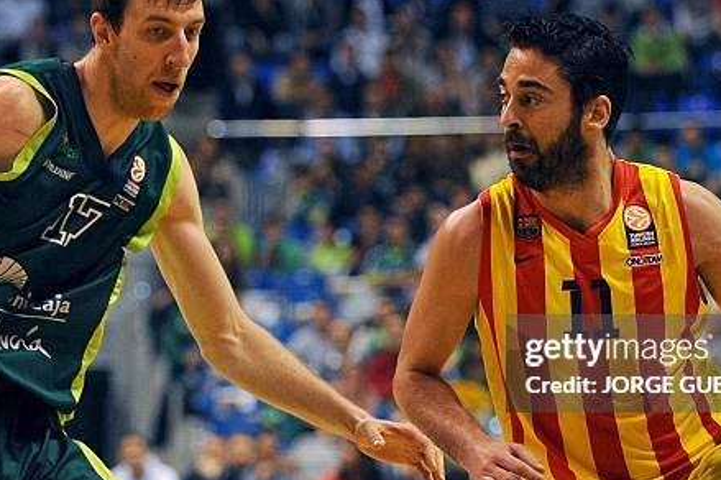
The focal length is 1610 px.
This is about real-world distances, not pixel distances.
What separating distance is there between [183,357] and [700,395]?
6965mm

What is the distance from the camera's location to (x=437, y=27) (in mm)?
15586

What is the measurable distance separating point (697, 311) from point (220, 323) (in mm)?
1418

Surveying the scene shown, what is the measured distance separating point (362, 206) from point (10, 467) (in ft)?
30.1

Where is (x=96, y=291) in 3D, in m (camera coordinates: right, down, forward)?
(-0.72, 0.14, 4.41)

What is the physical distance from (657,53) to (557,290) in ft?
32.9

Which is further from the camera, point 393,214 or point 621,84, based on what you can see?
point 393,214

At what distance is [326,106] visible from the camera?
14732 mm

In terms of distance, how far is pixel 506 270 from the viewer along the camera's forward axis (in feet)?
15.6

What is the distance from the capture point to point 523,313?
15.6 feet

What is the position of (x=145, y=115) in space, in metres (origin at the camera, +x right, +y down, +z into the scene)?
(-0.59, -0.34, 4.42)

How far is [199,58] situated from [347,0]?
72.3 inches

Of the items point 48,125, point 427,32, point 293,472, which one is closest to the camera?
point 48,125

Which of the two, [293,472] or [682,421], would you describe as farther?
[293,472]

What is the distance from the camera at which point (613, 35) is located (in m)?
4.96

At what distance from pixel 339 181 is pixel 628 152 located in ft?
8.29

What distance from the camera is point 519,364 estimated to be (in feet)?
15.7

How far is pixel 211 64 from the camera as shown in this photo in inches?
606

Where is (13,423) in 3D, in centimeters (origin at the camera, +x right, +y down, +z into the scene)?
(-91, 48, 428)

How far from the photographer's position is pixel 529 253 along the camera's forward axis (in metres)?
4.76

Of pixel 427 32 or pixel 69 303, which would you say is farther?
pixel 427 32

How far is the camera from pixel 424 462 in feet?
15.0

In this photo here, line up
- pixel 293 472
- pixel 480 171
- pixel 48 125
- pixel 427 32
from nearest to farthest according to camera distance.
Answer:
pixel 48 125, pixel 293 472, pixel 480 171, pixel 427 32
